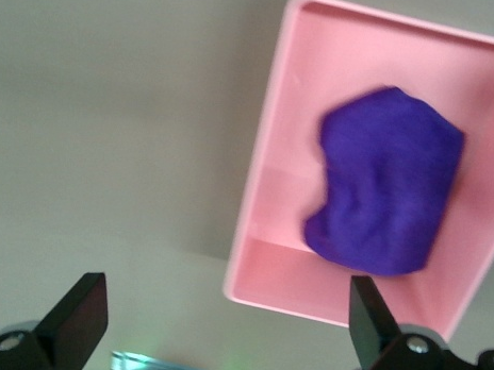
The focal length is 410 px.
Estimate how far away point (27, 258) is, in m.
0.582
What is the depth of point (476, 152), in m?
0.455
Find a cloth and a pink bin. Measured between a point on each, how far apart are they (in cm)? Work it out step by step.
Cloth: pixel (391, 181), depth ≈ 45.8 cm
Pink bin: pixel (279, 145), depth ≈ 47.5 cm
Offset across the image ≈ 13.0 cm
Depth offset = 47.5 - 45.8 = 1.7 cm
Total distance = √(offset across the image² + depth offset²) = √(13.0² + 1.7²) = 13.1 cm
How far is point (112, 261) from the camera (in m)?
0.568
